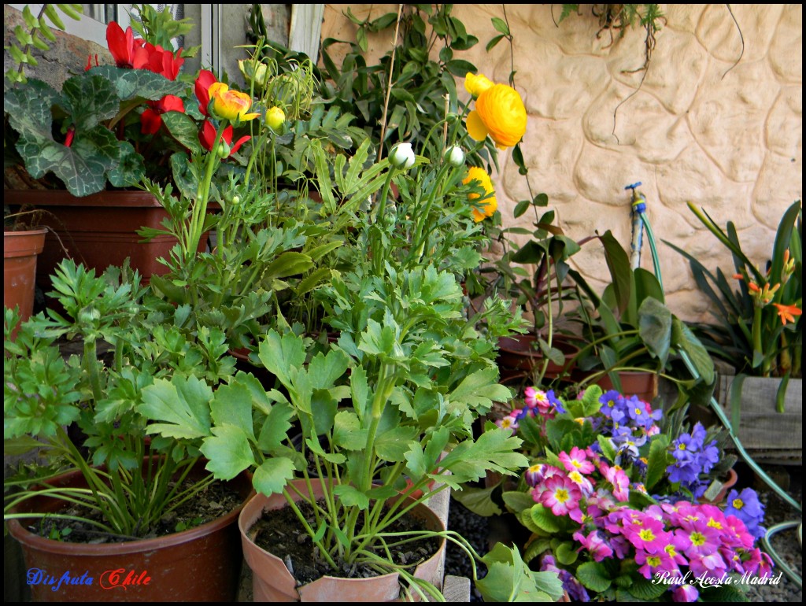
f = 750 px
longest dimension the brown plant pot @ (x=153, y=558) 8.0 in
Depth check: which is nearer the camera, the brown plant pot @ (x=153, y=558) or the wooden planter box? The brown plant pot
